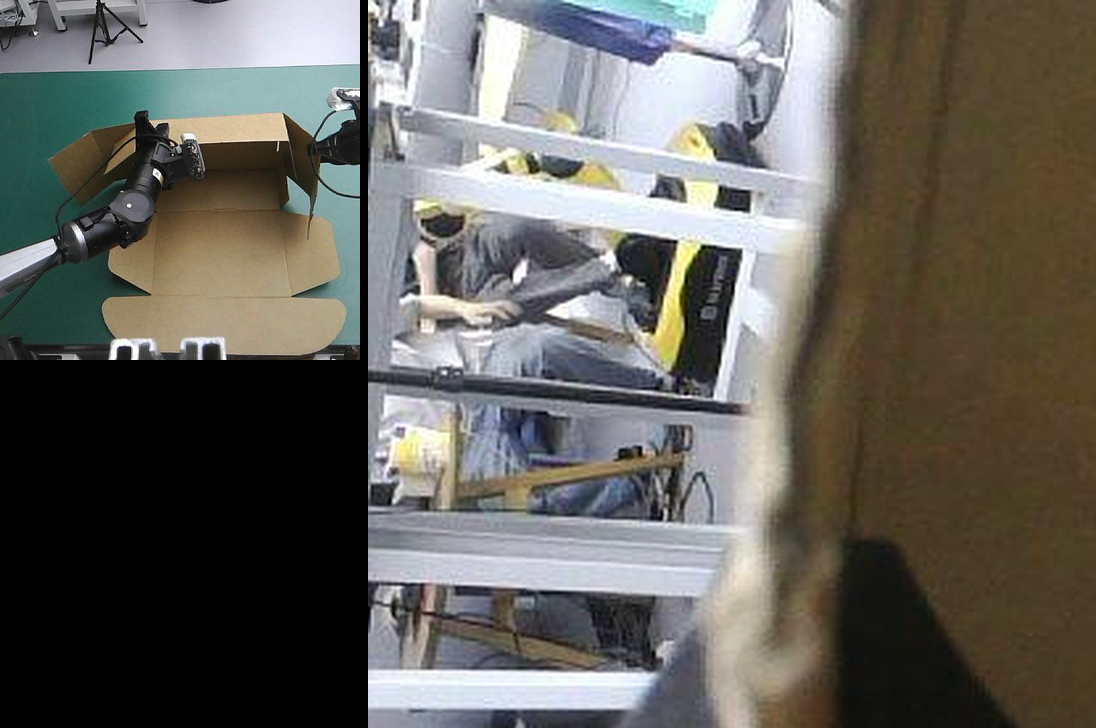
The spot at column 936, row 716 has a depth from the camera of 0.087 m.
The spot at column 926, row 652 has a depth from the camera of 0.095 m.
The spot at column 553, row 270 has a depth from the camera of 3.441 m.
